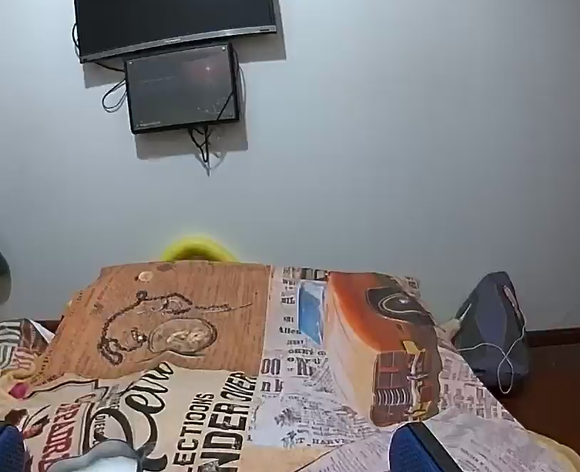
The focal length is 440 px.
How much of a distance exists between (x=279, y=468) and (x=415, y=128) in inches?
56.02

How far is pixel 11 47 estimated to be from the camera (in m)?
1.461

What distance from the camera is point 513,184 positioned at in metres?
1.617

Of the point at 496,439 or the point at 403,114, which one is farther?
the point at 403,114

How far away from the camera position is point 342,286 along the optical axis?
3.090ft

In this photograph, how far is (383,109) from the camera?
1561 millimetres

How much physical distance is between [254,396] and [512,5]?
1.786m

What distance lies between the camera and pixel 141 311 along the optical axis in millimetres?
836

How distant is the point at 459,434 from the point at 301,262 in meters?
1.256

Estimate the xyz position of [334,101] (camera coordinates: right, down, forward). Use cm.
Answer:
(17.4, -48.9, 155.3)

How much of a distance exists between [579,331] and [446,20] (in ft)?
4.844

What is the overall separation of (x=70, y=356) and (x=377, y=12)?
150.9 centimetres

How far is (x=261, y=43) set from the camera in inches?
59.19

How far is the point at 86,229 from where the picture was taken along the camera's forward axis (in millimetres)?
1637

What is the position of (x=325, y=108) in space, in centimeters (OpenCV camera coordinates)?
(14.2, -46.5, 155.8)

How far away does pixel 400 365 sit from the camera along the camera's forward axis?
27.72 inches

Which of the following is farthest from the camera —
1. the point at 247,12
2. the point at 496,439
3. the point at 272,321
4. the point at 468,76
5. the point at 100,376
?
the point at 468,76

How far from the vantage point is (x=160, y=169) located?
5.235ft

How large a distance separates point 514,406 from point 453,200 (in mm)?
787

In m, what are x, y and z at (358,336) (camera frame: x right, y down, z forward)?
(0.130, 0.179, 0.792)

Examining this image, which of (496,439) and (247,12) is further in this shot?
(247,12)

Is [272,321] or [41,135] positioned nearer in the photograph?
[272,321]

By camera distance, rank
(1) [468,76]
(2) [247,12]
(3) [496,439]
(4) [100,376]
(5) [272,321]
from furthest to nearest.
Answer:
1. (1) [468,76]
2. (2) [247,12]
3. (5) [272,321]
4. (4) [100,376]
5. (3) [496,439]
